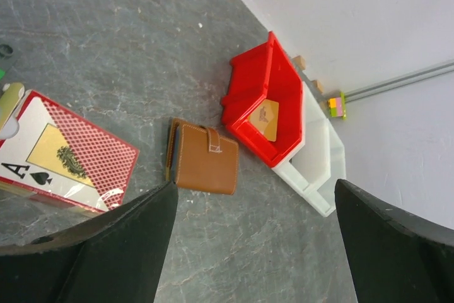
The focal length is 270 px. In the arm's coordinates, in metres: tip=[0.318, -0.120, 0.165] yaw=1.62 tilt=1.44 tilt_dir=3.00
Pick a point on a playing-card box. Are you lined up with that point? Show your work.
Playing-card box: at (64, 161)
Where the gripper would land if lowered straight down: (102, 220)
Offset right in the image: about -0.049 m
Offset up in the image: about 0.030 m
Image right, in the arm's axes = (cos(yaw), sin(yaw)) = (cos(1.62), sin(1.62)) = (-0.049, 0.999)
Image up, in the arm's axes = (-sin(yaw), cos(yaw)) = (-0.999, -0.049)
Move = offset right * image right + offset up * image up = -0.049 * (-0.049, 0.999) + 0.030 * (-0.999, -0.049) = (-0.028, -0.050) m
Target = tip + move = (0.318, -0.120) + (-0.028, -0.050) = (0.290, -0.170) m
Distance to move = sqrt((-0.028)^2 + (-0.050)^2) = 0.057 m
Lined up (within 0.02 m)? 0.057 >= 0.02, so no
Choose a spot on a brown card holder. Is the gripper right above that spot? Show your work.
Brown card holder: at (203, 153)
Where the gripper would land if lowered straight down: (102, 220)
Offset right in the image: about 0.085 m
Offset up in the image: about 0.090 m
Image right, in the arm's axes = (cos(yaw), sin(yaw)) = (cos(1.62), sin(1.62)) = (-0.049, 0.999)
Image up, in the arm's axes = (-sin(yaw), cos(yaw)) = (-0.999, -0.049)
Move = offset right * image right + offset up * image up = 0.085 * (-0.049, 0.999) + 0.090 * (-0.999, -0.049) = (-0.094, 0.081) m
Target = tip + move = (0.318, -0.120) + (-0.094, 0.081) = (0.224, -0.039) m
Distance to move = sqrt((-0.094)^2 + 0.081^2) = 0.124 m
Lined up (within 0.02 m)? 0.124 >= 0.02, so no
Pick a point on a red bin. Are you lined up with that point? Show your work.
Red bin: at (266, 79)
Where the gripper would land if lowered straight down: (102, 220)
Offset right in the image: about 0.135 m
Offset up in the image: about 0.209 m
Image right, in the arm's axes = (cos(yaw), sin(yaw)) = (cos(1.62), sin(1.62)) = (-0.049, 0.999)
Image up, in the arm's axes = (-sin(yaw), cos(yaw)) = (-0.999, -0.049)
Move = offset right * image right + offset up * image up = 0.135 * (-0.049, 0.999) + 0.209 * (-0.999, -0.049) = (-0.215, 0.125) m
Target = tip + move = (0.318, -0.120) + (-0.215, 0.125) = (0.103, 0.005) m
Distance to move = sqrt((-0.215)^2 + 0.125^2) = 0.249 m
Lined up (within 0.02 m)? 0.249 >= 0.02, so no
